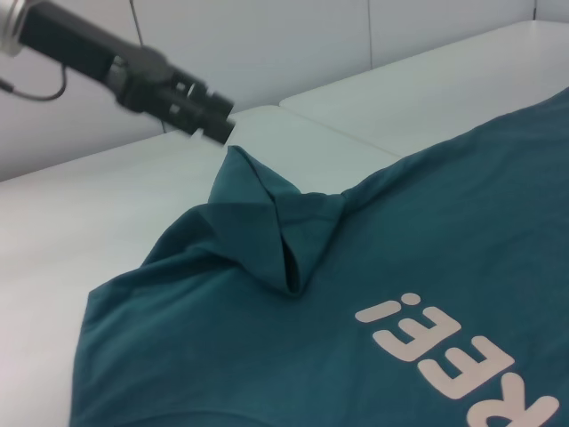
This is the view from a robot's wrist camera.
The point at 503,132 further away than the point at 471,350? Answer yes or no. Yes.
Let me check the distance from the point at 470,287 to the point at 231,203. I need it in cm. Approximately 20.1 cm.
I'm wondering how far the point at 503,132 is from the point at 471,350. I need it in cm. Approximately 34.5 cm.
Distance between the point at 77,254 and the point at 421,94 please
I need it in cm. Approximately 52.5 cm.
whats closer to the camera the point at 77,254 or the point at 470,287 The point at 470,287.
At what distance from the camera does the point at 421,94 appear (cm)? Approximately 79.3 cm.
